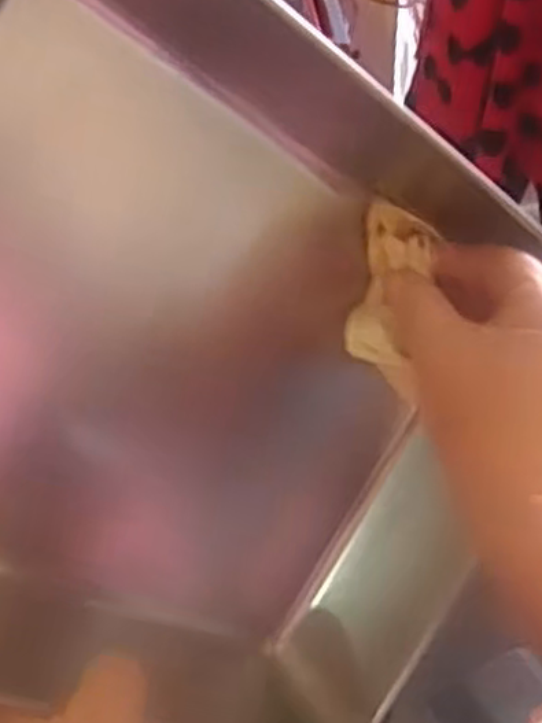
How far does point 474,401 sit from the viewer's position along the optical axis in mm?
345

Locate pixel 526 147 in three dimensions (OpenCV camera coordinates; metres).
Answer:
(0.293, -0.248, 1.087)

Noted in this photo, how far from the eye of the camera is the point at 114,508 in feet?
2.083

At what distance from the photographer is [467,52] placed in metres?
1.030

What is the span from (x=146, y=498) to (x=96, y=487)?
3.5 centimetres

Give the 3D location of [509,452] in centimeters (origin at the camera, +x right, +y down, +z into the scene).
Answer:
(8.2, 3.1, 33.3)

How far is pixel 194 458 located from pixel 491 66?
602mm

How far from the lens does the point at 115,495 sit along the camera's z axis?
63.8 centimetres

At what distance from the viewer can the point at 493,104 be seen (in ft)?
3.416

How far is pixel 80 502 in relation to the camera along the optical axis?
2.058ft

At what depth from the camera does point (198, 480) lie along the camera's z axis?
0.657m

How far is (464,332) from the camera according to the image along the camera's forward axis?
355 mm

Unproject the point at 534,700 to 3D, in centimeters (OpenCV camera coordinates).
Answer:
(7.7, 9.9, 28.7)

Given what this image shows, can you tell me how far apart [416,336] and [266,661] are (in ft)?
0.580

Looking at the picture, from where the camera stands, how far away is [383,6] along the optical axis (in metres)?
1.501
